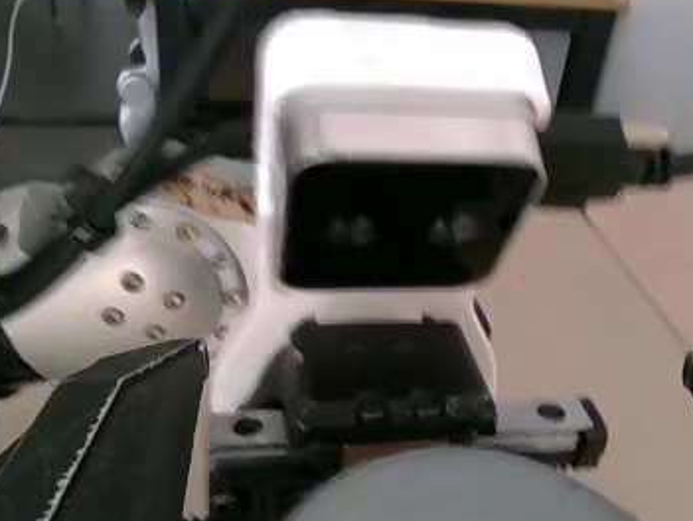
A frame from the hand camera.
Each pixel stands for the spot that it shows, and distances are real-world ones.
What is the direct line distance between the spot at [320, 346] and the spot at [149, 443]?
Best guess: 72 millimetres.
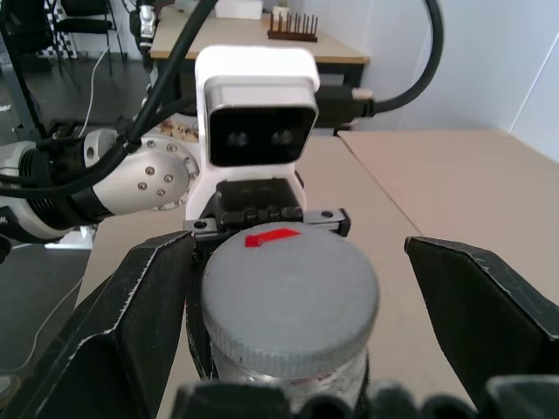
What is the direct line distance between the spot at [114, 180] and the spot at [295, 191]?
Best guess: 124 millimetres.
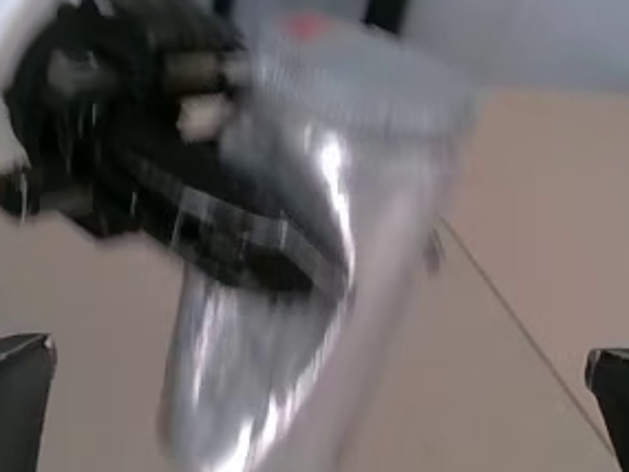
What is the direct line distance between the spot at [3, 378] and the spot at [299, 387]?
Best guess: 130 millimetres.
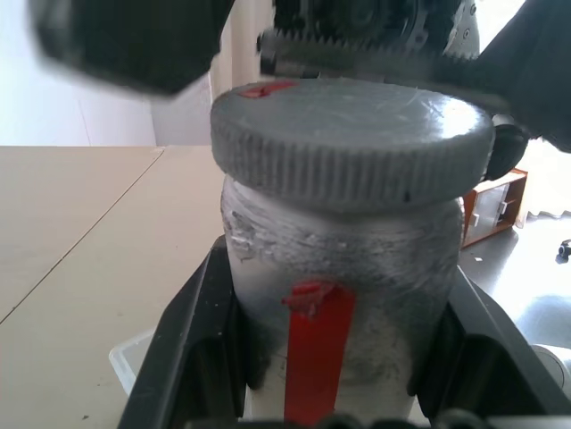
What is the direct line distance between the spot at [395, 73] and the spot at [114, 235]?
Best guess: 389 millimetres.
